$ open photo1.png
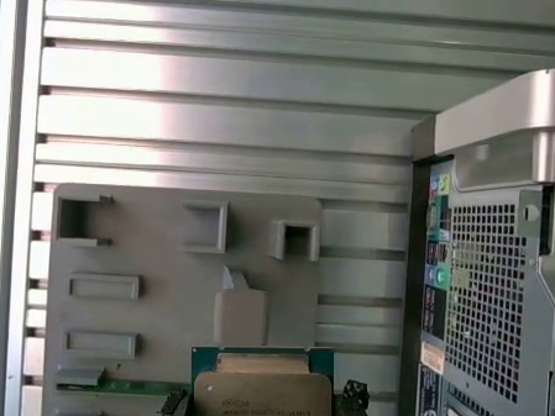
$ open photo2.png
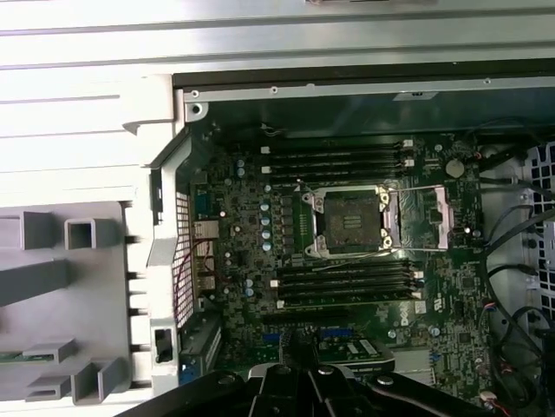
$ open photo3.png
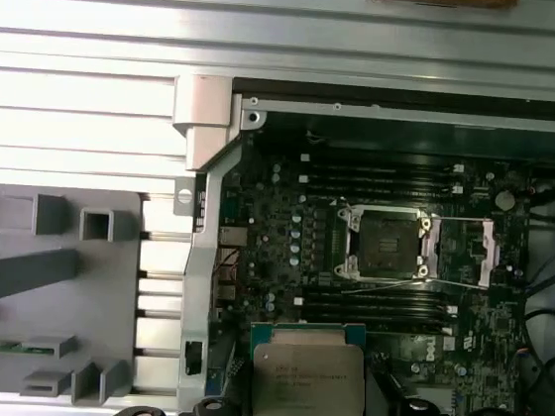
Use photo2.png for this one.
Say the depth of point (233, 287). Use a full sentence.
Point (233, 287) sits 35.9 cm from the camera.

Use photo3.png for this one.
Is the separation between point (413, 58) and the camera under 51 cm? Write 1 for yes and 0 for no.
1

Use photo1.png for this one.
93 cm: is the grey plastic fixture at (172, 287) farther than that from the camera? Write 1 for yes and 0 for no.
0

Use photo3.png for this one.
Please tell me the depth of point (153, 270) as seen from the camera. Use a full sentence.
Relative to the camera, point (153, 270) sits at a depth of 40.1 cm.

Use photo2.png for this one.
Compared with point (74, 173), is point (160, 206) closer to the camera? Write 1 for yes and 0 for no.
1

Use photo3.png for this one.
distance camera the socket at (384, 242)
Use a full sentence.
The distance from the camera to the socket at (384, 242) is 38.3 cm.

